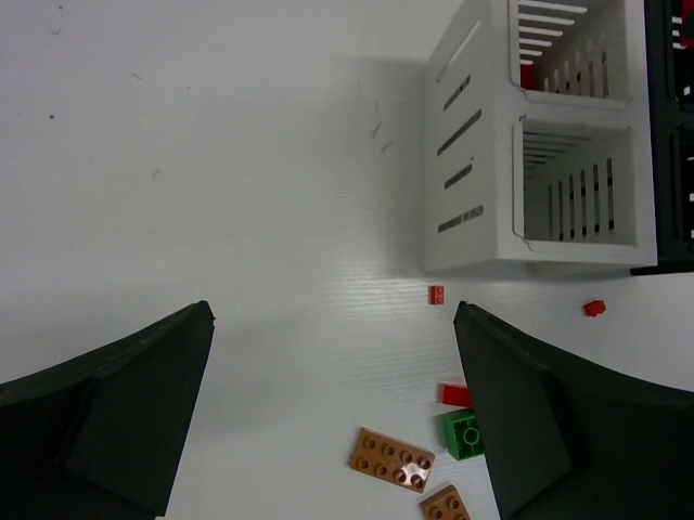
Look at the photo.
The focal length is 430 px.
Q: Which of the two, the red block at pixel (457,395) or the red lego at pixel (596,308), is farther from the gripper's fingertips right now?
A: the red lego
Q: Which lateral direction in the image, right or left, should the green lego at pixel (463,439) be shifted to align with the gripper?
A: left
Q: In this photo, which way must the green lego at pixel (463,439) travel vertically to reach the red lego at pixel (596,308): up or down?
A: up
Q: Picture the gripper moving 0.01 m forward the way it points: would its fingertips end up short of the green lego at pixel (463,439)?
A: yes
